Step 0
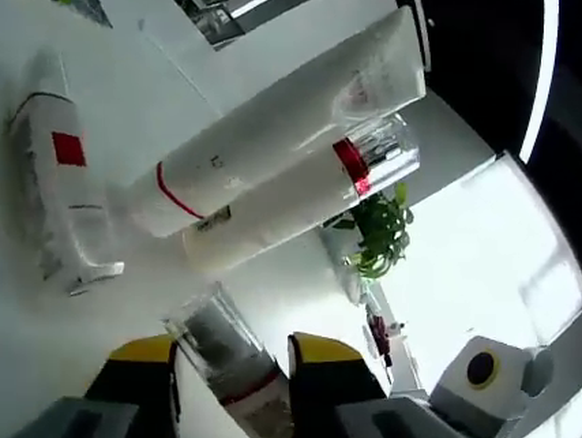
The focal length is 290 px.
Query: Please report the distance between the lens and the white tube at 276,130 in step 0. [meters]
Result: 0.128 metres
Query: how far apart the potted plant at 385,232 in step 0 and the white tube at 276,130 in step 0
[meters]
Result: 0.891 metres
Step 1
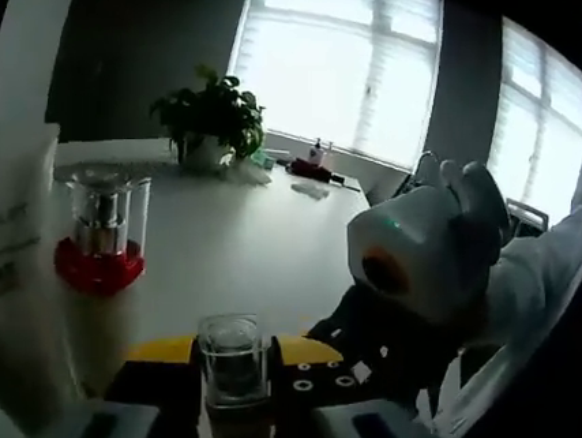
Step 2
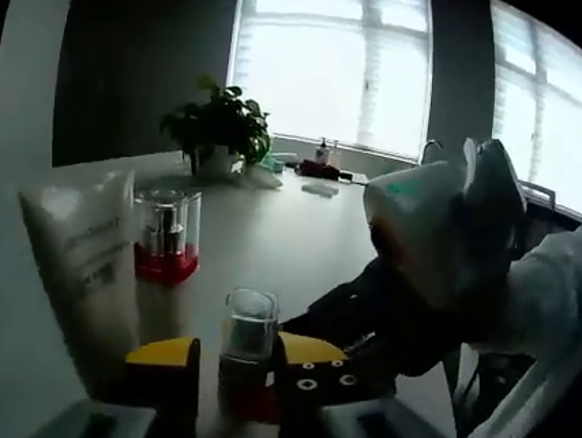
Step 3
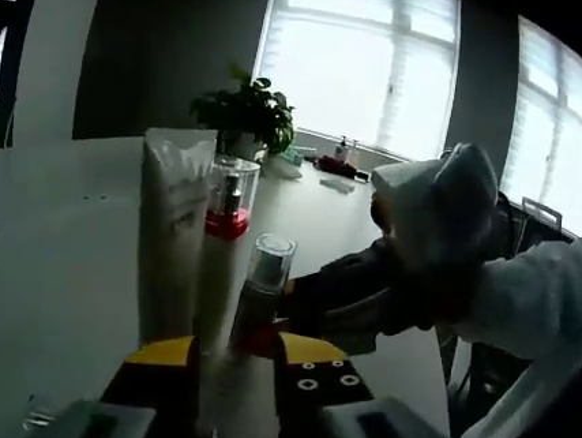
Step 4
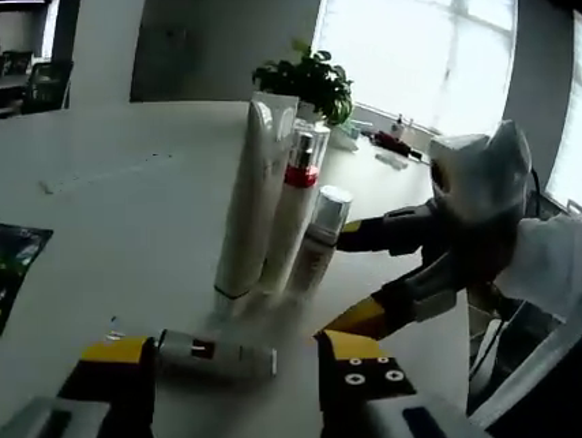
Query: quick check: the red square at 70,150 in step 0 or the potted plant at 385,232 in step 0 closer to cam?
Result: the red square
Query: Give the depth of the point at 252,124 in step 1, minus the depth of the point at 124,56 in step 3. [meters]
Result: -1.359 metres
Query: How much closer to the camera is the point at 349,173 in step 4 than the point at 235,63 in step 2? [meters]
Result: 1.567 metres
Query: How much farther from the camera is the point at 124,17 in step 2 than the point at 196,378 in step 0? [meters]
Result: 1.988 metres
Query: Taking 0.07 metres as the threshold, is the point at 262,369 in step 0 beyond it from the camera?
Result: yes
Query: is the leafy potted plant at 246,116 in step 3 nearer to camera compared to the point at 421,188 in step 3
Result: no
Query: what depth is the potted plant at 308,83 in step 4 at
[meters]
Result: 0.936 metres
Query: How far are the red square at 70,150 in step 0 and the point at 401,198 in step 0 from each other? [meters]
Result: 1.082 metres
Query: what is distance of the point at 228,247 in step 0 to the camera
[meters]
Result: 0.181 metres
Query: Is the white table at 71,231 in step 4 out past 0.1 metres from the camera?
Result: yes
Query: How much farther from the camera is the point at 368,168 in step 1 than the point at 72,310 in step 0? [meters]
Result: 2.244 metres
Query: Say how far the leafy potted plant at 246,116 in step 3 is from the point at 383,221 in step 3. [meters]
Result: 0.860 metres
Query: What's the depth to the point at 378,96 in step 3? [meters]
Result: 2.224 metres
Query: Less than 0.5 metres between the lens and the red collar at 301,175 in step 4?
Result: yes
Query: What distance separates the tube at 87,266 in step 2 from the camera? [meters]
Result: 0.090 metres
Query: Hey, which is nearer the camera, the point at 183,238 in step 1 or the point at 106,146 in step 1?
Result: the point at 183,238 in step 1
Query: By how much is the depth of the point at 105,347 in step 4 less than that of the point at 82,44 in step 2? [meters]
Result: 1.861 metres
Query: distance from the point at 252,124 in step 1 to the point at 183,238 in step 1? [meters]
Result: 0.618 metres
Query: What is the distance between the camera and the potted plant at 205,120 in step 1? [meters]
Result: 0.829 metres
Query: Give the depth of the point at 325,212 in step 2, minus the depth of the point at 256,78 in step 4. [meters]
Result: -0.153 metres
